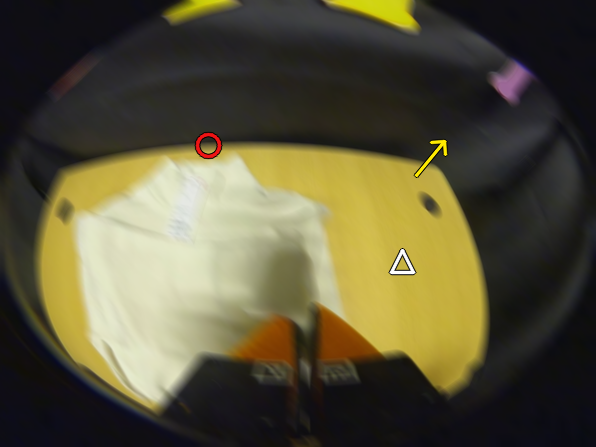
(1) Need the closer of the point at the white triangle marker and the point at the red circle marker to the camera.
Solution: The point at the white triangle marker
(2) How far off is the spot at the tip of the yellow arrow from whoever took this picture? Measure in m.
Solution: Approx. 0.330 metres
